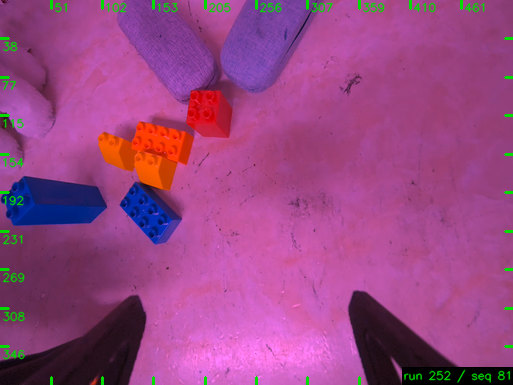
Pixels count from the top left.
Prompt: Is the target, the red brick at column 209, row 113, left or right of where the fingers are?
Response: left

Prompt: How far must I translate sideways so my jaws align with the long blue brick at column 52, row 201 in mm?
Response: 194 left

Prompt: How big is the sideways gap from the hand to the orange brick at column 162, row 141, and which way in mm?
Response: 93 left

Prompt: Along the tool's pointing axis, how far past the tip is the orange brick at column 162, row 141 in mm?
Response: 176

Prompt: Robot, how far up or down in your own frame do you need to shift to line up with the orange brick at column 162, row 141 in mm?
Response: 24 up

